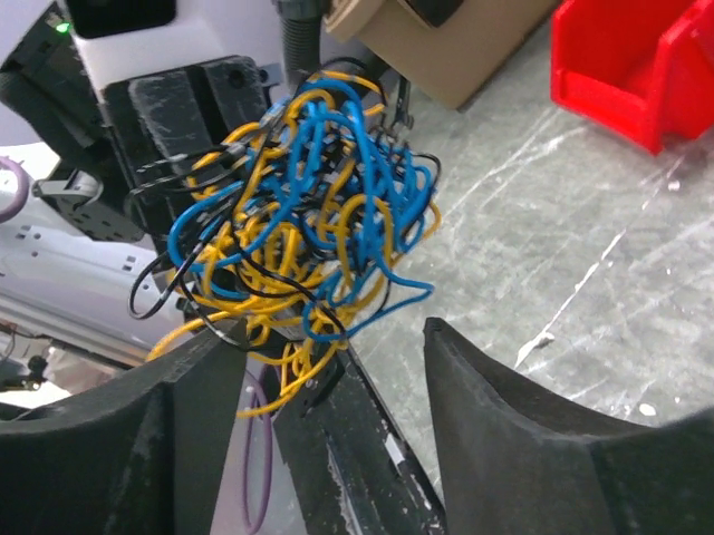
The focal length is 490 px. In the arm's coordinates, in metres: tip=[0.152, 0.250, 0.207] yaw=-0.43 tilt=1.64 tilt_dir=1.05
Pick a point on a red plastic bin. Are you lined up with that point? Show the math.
Red plastic bin: pixel (661, 61)
Going straight down, the gripper lands at: (645, 491)
Offset right in the image ≈ 0.126 m
Offset up in the image ≈ 0.174 m
Image right, in the arm's axes = (cos(yaw), sin(yaw)) = (cos(-0.43), sin(-0.43)) = (0.909, -0.417)
Image up, in the arm's axes = (-sin(yaw), cos(yaw)) = (0.417, 0.909)
Move = offset right × image right + offset up × image up = 0.126 × (0.909, -0.417) + 0.174 × (0.417, 0.909) = (0.187, 0.106) m
New position = tip + move = (0.152, 0.250) + (0.187, 0.106) = (0.339, 0.356) m
Distance to move = √(0.187² + 0.106²) = 0.215 m
Lined up (within 0.02 m)? 0.215 ≥ 0.02, so no
